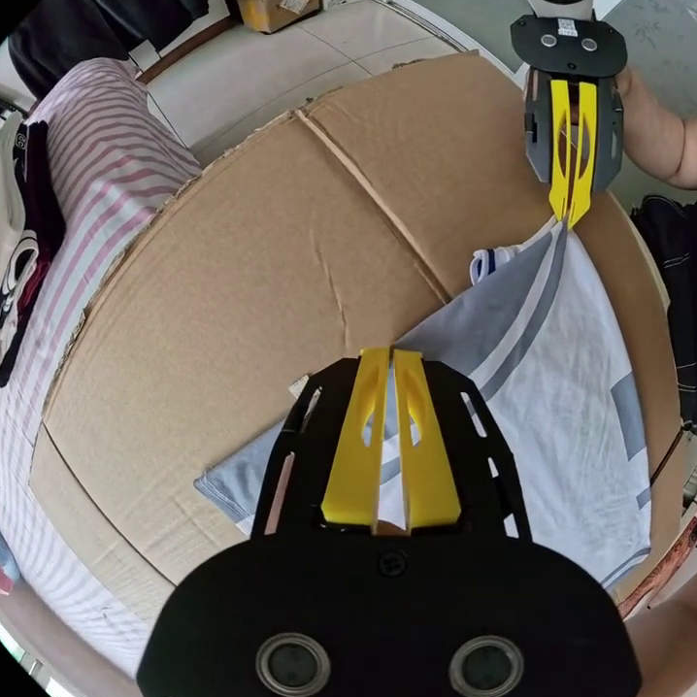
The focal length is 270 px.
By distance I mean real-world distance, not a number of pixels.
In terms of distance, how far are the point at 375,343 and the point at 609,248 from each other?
0.315 m

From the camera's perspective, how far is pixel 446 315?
0.708 ft

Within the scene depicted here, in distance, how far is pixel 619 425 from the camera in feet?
0.769

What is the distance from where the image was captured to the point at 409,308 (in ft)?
0.761

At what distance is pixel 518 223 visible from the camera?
0.223 m

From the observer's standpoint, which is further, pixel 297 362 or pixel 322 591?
pixel 297 362

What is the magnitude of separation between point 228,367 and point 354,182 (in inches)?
7.97

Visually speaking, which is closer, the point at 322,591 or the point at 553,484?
the point at 322,591

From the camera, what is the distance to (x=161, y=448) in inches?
9.96

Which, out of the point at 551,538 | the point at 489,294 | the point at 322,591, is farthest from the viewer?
the point at 551,538

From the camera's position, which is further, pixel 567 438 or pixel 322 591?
pixel 567 438

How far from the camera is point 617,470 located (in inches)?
9.50

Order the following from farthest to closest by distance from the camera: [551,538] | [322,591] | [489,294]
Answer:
1. [551,538]
2. [489,294]
3. [322,591]

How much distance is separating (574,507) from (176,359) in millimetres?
511

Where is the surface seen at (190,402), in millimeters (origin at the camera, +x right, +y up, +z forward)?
(-157, -52, 245)

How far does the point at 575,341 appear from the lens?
0.734 ft

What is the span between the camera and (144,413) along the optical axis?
0.249 m

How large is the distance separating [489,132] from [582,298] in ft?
0.689

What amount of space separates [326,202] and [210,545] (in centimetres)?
40.6

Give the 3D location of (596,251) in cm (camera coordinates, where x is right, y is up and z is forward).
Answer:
(28.5, 11.7, 22.1)

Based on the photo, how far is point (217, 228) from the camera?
8.98 inches

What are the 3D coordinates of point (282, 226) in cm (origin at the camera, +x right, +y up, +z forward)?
(-6.0, 10.7, 22.7)

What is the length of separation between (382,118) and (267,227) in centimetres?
16.1
